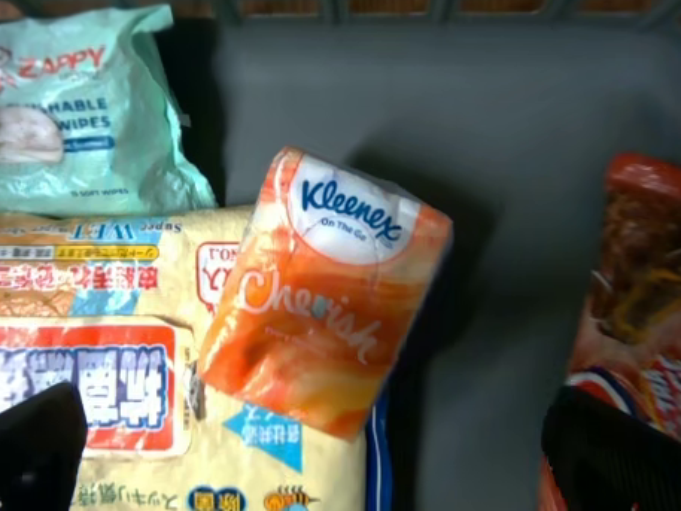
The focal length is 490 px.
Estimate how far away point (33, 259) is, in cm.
16.3
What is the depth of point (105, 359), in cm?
16.4
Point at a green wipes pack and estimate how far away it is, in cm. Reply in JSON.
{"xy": [26, 106], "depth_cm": 16.1}
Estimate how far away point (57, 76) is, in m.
0.158
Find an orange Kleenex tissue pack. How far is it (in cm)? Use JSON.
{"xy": [346, 243], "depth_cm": 13.2}
